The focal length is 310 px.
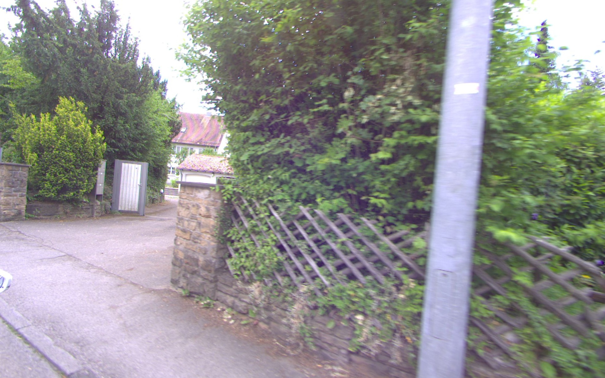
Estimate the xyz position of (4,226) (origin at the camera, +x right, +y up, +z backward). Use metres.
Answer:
(-6.46, -0.60, -6.71)

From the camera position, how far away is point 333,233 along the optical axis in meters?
2.75

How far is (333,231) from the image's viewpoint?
2673mm

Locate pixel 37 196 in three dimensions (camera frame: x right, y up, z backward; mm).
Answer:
(-6711, 37, -7822)

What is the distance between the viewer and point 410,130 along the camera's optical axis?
2.42 m

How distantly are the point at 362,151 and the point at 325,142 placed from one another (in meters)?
0.41

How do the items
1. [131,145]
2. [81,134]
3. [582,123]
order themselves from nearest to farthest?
1. [582,123]
2. [81,134]
3. [131,145]

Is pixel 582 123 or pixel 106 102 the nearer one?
pixel 582 123

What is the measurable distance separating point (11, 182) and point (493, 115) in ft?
29.6

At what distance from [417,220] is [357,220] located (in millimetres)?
540

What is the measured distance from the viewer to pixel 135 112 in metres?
11.3

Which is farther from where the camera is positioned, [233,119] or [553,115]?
[233,119]

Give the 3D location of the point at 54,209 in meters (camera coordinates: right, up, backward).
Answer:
(-6.42, -0.31, -8.02)

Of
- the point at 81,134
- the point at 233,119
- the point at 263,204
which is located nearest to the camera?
the point at 263,204

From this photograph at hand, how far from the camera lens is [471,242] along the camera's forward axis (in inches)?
74.8

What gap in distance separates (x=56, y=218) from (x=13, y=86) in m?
5.69

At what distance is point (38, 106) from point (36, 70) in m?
1.19

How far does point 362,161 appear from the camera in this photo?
3122mm

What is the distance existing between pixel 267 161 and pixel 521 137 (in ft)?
7.55

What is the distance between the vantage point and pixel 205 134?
45799 millimetres

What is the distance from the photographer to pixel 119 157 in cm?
1221

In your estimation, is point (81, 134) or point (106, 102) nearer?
point (81, 134)

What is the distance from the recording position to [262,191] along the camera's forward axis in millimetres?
3435
